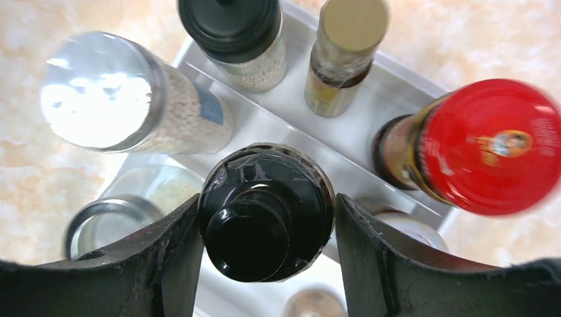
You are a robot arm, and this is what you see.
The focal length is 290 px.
<question>need width of the silver-capped jar at (123,105)
a: 0.7 inches
b: 2.0 inches
c: 1.2 inches</question>
<answer>b: 2.0 inches</answer>
<question>What is the direct line distance between the silver-capped jar at (123,105) and the red-capped jar at (470,151)?
a: 6.5 inches
b: 11.6 inches
c: 3.6 inches
d: 2.0 inches</question>
<answer>a: 6.5 inches</answer>
<question>What distance is the silver-capped jar at (123,105) from the camera at?
a: 16.2 inches
b: 28.5 inches
c: 9.2 inches
d: 5.2 inches</question>
<answer>d: 5.2 inches</answer>
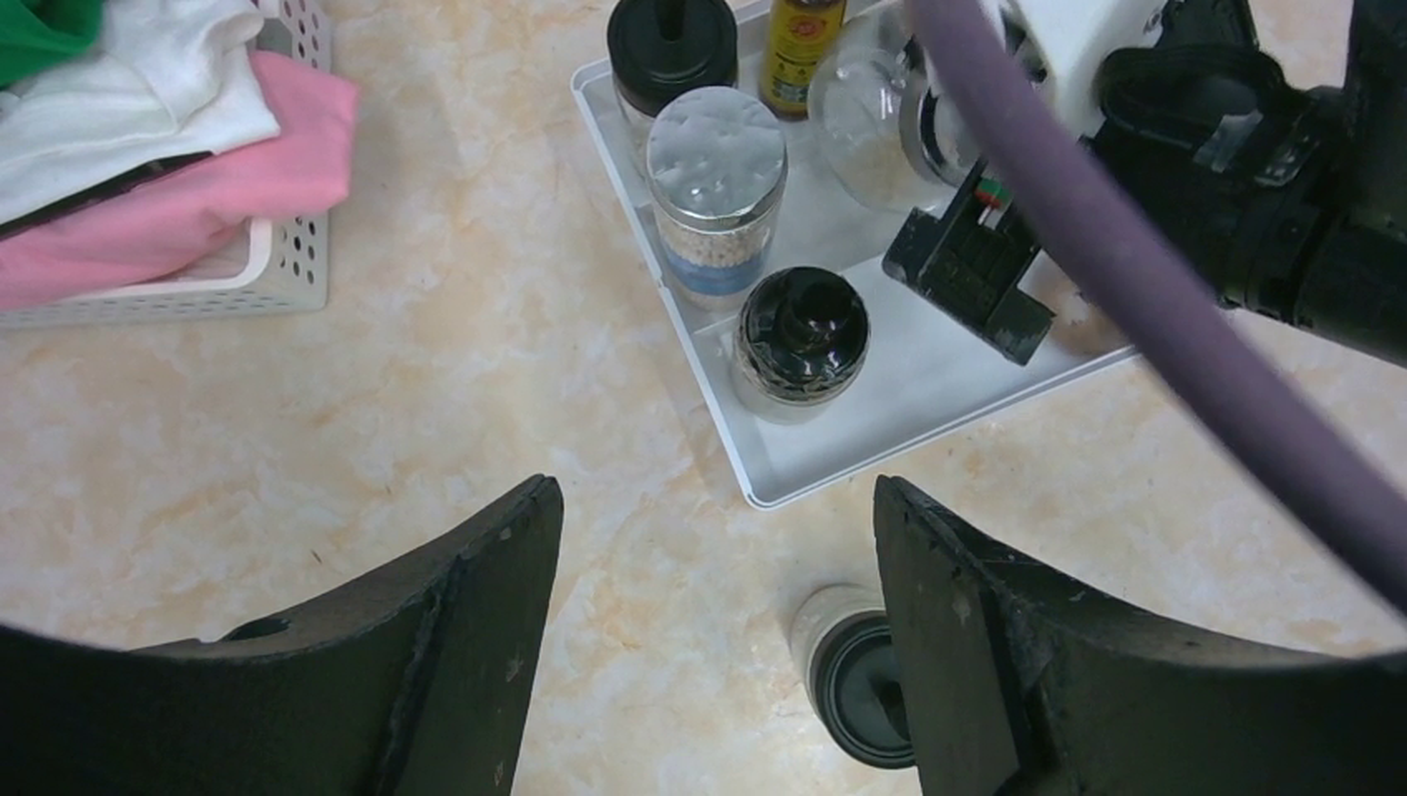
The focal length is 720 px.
<question>What is the direct line distance between the pink cloth at (138,236) and the silver-capped jar at (715,153)?
a: 2.4 inches
b: 6.5 inches
c: 4.0 inches
d: 10.7 inches</question>
<answer>d: 10.7 inches</answer>
<question>What distance is the silver-capped jar at (715,153) from the camera at?
a: 11.2 inches
b: 6.2 inches
c: 3.4 inches
d: 1.9 inches</question>
<answer>a: 11.2 inches</answer>
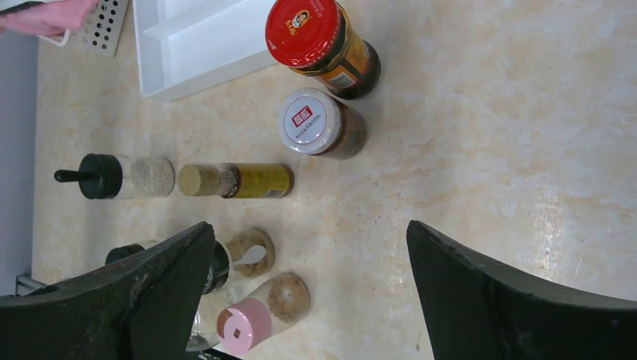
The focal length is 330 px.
<question>What is the direct line distance between the white stepped tray at (200,37) and the red-capped jar at (317,45)?
a: 22.3 inches
b: 12.3 inches</question>
<answer>b: 12.3 inches</answer>
<question>What distance is the white stepped tray at (200,37) from the camera at?
a: 67.5 inches
b: 19.0 inches
c: 29.0 inches
d: 44.3 inches</question>
<answer>b: 19.0 inches</answer>
